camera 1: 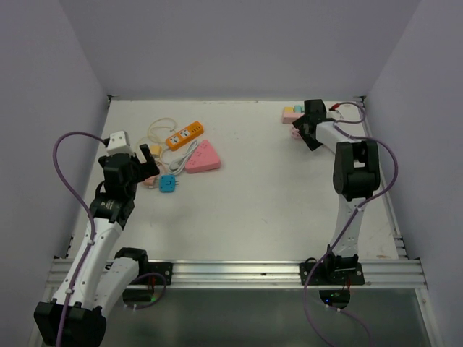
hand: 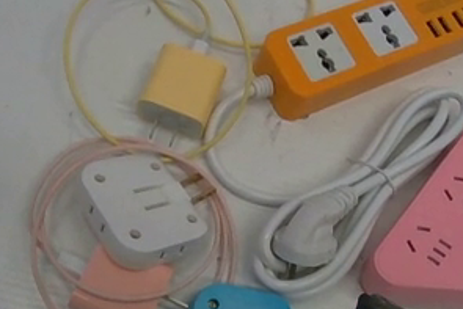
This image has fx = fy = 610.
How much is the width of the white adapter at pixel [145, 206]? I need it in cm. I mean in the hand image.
Roughly 5.5 cm.
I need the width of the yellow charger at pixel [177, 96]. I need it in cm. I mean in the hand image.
About 4.2 cm.
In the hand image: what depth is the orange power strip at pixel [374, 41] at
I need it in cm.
Somewhere near 38.2 cm.
